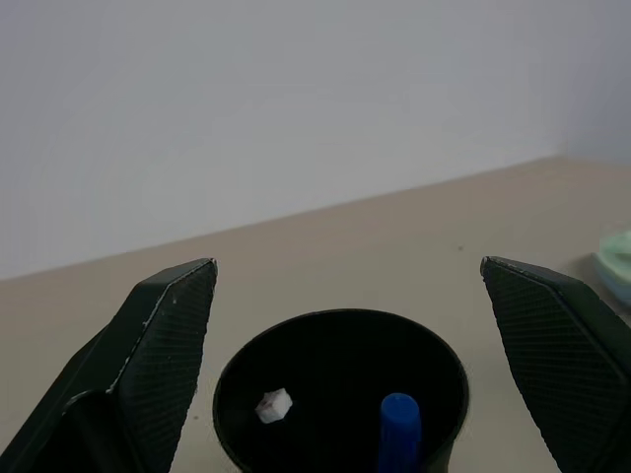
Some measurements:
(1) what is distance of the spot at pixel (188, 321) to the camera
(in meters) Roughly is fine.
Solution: It's roughly 0.08 m from the lens.
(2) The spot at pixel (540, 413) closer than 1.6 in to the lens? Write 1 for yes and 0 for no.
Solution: 0
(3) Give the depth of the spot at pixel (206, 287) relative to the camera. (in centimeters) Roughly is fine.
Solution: Roughly 10 cm from the viewpoint.
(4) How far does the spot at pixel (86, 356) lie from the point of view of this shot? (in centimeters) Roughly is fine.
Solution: The camera is 6 cm from the spot at pixel (86, 356).
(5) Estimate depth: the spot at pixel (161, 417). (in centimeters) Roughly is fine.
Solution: Somewhere near 7 cm.
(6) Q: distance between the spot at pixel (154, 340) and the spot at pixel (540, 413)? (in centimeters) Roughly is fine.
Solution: That's roughly 8 cm.
